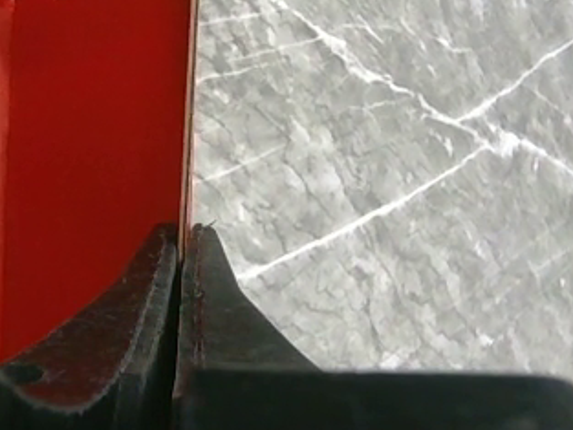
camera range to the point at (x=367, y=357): 0.32 meters
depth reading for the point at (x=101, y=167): 0.17 meters
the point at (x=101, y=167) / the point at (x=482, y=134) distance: 0.26 meters
